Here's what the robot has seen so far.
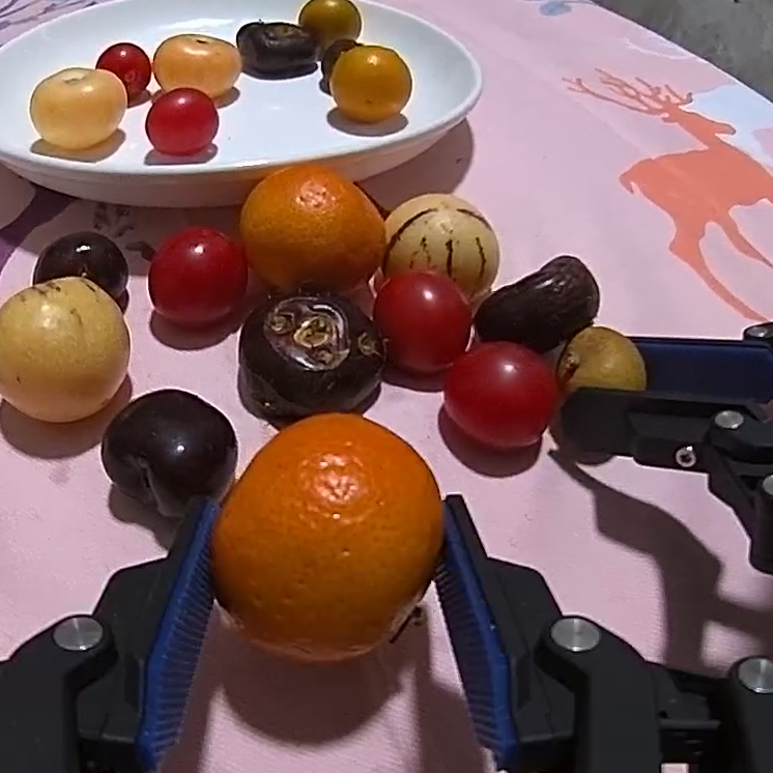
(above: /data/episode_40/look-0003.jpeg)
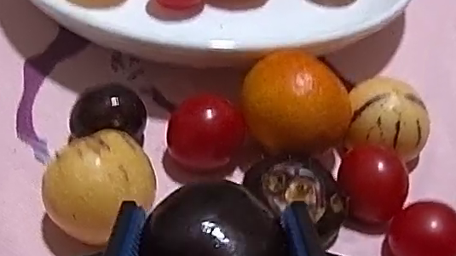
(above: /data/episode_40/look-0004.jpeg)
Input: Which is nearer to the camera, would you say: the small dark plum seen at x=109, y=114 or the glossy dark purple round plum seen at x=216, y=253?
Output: the glossy dark purple round plum
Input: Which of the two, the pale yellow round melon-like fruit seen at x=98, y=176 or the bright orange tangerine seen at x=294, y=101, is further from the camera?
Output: the bright orange tangerine
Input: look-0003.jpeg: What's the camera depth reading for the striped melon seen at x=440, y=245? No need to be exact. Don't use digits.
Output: twenty centimetres
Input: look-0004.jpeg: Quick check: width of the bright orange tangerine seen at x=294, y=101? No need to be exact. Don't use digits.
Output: four centimetres
